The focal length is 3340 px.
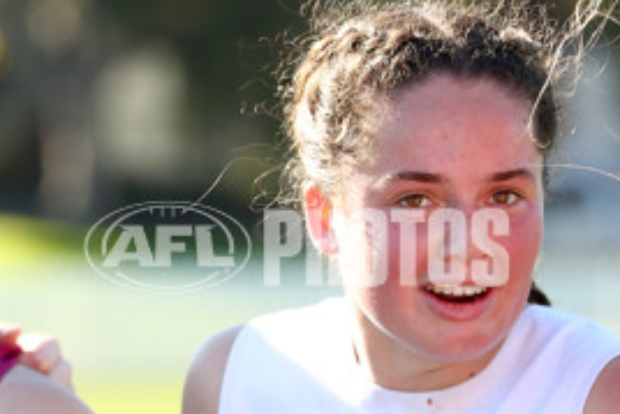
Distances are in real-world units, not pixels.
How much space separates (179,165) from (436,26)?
205 ft

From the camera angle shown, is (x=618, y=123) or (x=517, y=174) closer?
(x=517, y=174)

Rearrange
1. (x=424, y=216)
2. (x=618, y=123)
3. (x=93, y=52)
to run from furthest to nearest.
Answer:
(x=93, y=52) > (x=618, y=123) > (x=424, y=216)

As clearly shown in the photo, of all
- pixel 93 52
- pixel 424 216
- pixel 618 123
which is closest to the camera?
pixel 424 216

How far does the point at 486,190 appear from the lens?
5142mm

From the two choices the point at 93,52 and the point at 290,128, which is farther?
the point at 93,52

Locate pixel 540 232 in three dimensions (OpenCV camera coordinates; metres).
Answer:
(0.36, 0.04, 5.22)

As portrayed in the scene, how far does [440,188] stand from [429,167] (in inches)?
1.4

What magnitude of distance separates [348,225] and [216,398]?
0.56 metres

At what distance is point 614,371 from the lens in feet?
16.9

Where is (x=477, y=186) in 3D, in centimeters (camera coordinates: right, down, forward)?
(26, -3, 513)

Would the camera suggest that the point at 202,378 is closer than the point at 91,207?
Yes

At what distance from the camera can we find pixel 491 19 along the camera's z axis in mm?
5587

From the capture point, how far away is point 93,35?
65.0m

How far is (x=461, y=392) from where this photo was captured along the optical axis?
5.30 m

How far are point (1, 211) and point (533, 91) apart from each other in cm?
6438

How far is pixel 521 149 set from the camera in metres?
5.22

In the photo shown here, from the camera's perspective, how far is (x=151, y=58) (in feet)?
226

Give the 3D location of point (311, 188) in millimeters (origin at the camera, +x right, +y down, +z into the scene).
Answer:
(2, -31, 5595)

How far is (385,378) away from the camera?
17.8 ft

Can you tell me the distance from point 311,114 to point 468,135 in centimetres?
50

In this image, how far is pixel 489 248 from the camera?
506 cm

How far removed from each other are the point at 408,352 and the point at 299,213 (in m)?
0.76
